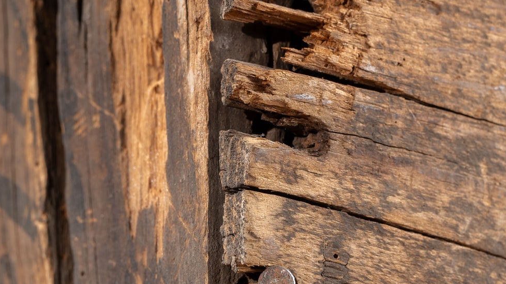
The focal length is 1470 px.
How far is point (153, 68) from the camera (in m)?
0.370
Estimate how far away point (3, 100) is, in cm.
42.5
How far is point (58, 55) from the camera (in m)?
0.405
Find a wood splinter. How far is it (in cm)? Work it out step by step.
Pixel: (267, 13)
Edge pixels: (221, 3), (322, 24)
Span in pixels = √((322 − 221)² + (24 − 3)²) = 103 px
Actual span ≈ 2.4 cm
Depth = focal length × actual span / span in pixels = 1470 × 2.4 / 103 = 34.3 cm
